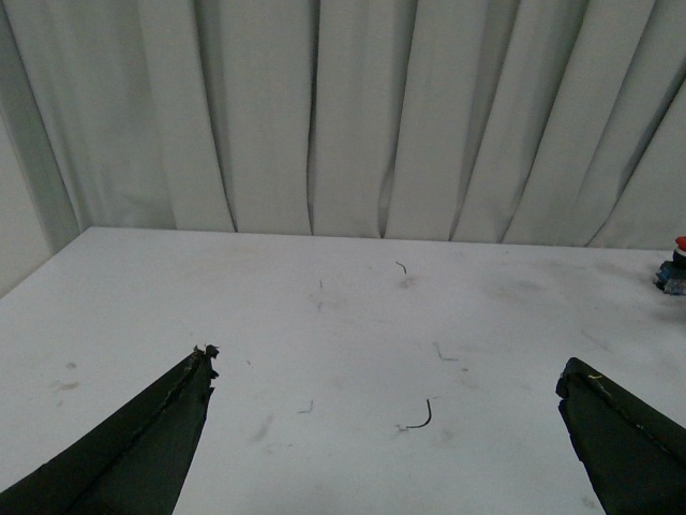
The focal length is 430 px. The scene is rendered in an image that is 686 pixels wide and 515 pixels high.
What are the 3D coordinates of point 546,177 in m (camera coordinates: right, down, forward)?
(0.290, -0.124, 0.610)

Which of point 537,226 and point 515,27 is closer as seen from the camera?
point 515,27

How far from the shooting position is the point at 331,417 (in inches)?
15.59

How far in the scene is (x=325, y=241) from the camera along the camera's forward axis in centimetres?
68.6

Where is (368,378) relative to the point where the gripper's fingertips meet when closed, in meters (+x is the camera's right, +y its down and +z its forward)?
(0.016, 0.096, 0.339)

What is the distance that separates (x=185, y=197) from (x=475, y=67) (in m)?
0.448

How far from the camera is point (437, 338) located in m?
0.499

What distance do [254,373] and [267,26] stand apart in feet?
1.322

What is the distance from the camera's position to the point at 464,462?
0.362m

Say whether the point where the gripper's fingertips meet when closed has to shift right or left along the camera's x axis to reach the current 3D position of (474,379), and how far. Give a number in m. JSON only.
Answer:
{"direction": "right", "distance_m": 0.128}

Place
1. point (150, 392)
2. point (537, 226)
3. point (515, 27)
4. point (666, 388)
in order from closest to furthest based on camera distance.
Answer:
1. point (150, 392)
2. point (666, 388)
3. point (515, 27)
4. point (537, 226)

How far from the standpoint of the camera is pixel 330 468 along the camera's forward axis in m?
0.352

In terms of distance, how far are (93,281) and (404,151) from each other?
0.459 metres

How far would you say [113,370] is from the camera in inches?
17.17

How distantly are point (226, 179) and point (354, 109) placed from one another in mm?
221

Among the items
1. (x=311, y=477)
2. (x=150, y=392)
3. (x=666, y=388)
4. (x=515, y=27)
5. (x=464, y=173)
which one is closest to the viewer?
(x=150, y=392)

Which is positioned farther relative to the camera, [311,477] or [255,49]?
[255,49]

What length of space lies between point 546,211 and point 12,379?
0.709 meters

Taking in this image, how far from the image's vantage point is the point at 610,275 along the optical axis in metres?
0.635

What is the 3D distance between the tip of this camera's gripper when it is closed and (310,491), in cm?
28.3

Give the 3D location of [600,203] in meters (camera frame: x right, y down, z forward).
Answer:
(0.391, -0.092, 0.645)

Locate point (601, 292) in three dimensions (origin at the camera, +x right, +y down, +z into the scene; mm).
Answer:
(362, 40, 595)

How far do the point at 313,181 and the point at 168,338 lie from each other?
302 millimetres

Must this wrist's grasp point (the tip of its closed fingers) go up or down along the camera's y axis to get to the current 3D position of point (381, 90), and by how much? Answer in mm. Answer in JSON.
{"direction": "up", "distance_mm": 245}

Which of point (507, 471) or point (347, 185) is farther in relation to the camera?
point (347, 185)

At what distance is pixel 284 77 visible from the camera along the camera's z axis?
54.2 centimetres

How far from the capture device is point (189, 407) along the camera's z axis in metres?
0.087
